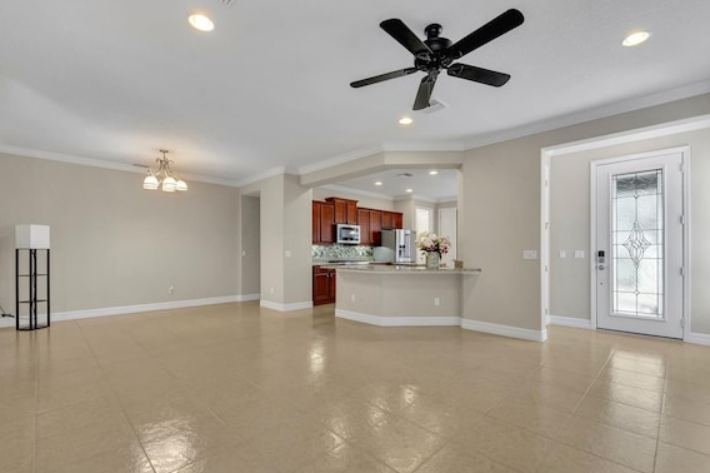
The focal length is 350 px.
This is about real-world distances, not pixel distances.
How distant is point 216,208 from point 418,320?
5.00 m

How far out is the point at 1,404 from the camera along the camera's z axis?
8.79 ft

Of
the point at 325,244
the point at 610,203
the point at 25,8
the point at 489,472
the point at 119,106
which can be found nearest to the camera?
the point at 489,472

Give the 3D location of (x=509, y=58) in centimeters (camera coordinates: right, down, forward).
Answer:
(127, -146, 285)

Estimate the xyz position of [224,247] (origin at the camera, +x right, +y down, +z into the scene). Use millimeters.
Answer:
(-2896, 245, 7775)

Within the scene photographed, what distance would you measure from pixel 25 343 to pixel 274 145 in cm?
405

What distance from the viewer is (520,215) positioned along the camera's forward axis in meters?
4.55

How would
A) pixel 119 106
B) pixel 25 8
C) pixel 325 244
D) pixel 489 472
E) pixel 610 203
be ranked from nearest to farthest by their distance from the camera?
pixel 489 472 < pixel 25 8 < pixel 119 106 < pixel 610 203 < pixel 325 244

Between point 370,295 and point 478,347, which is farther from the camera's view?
point 370,295

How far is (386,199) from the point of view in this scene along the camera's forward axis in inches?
399

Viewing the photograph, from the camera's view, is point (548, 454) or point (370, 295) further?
point (370, 295)

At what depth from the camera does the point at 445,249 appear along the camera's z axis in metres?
5.42

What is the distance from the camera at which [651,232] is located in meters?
4.55

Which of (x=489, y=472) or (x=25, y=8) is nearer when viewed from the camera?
(x=489, y=472)

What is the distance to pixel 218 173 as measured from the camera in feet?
23.4

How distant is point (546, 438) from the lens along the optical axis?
6.95ft

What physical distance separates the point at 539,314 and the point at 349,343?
2446mm

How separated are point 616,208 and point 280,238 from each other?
217 inches

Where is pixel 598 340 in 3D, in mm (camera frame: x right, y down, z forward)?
(3145, 1352, 4362)

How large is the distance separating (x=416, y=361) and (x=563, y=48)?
3.10 meters

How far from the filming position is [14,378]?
3.21 meters

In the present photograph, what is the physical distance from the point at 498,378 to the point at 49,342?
5361mm

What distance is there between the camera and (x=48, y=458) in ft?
6.55
